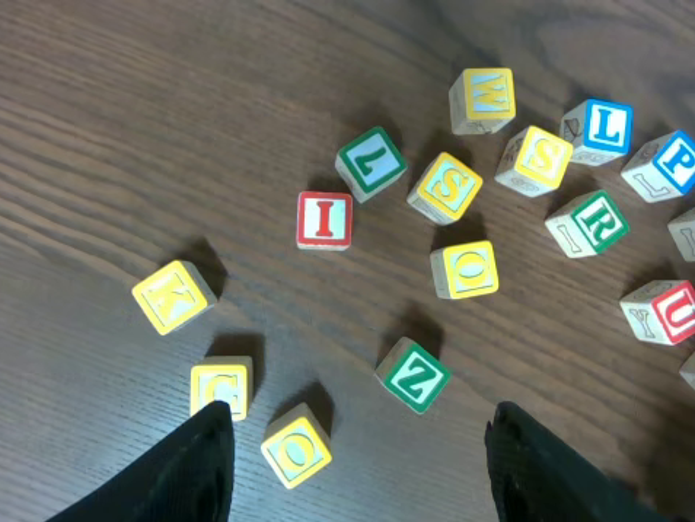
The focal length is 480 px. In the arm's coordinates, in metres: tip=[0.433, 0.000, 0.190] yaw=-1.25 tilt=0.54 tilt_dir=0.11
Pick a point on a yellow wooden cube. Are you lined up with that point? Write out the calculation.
Yellow wooden cube: at (174, 296)
Where the gripper would land: (313, 341)
Error right in the image ≈ -0.076 m
Error up in the image ≈ 0.026 m
Image right, in the arm's axes = (cos(yaw), sin(yaw)) = (cos(-1.25), sin(-1.25)) = (0.315, -0.949)
Image up, in the arm's axes = (-sin(yaw), cos(yaw)) = (0.949, 0.315)
Move = error right × image right + error up × image up = -0.076 × (0.315, -0.949) + 0.026 × (0.949, 0.315) = (0.001, 0.080) m
Target = tip + move = (0.433, 0.000) + (0.001, 0.080) = (0.434, 0.080) m
Length of the move = √(0.001² + 0.080²) = 0.080 m
Lined up (within 0.02 m)? 0.080 ≥ 0.02, so no
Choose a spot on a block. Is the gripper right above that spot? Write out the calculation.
Block: at (297, 445)
Where the gripper would land: (313, 341)
Error right in the image ≈ -0.008 m
Error up in the image ≈ -0.054 m
Image right, in the arm's axes = (cos(yaw), sin(yaw)) = (cos(-1.25), sin(-1.25)) = (0.315, -0.949)
Image up, in the arm's axes = (-sin(yaw), cos(yaw)) = (0.949, 0.315)
Move = error right × image right + error up × image up = -0.008 × (0.315, -0.949) + (-0.054) × (0.949, 0.315) = (-0.054, -0.009) m
Target = tip + move = (0.433, 0.000) + (-0.054, -0.009) = (0.379, -0.009) m
Length of the move = √((-0.054)² + (-0.009)²) = 0.055 m
Lined up (within 0.02 m)? 0.055 ≥ 0.02, so no
